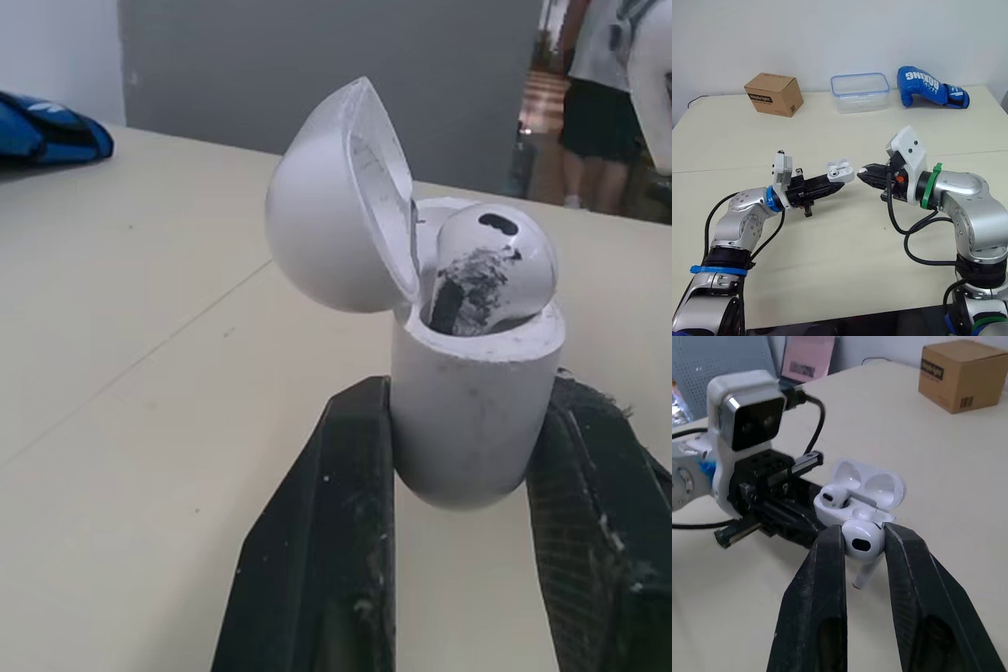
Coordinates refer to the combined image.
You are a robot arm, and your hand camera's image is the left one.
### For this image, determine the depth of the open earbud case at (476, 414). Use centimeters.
7.1 centimeters

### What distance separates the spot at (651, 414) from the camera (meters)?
0.291 meters

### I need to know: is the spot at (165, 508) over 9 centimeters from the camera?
Yes

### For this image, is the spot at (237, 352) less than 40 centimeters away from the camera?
Yes

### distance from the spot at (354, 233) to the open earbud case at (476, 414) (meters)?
0.024 meters

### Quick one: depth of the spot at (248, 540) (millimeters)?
66 millimeters

